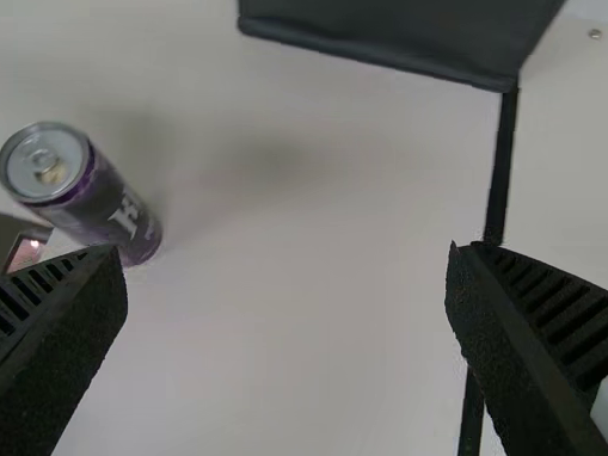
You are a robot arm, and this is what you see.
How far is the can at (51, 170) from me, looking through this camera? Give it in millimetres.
I'd say 281 mm.

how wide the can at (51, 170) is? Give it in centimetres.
5.5 cm

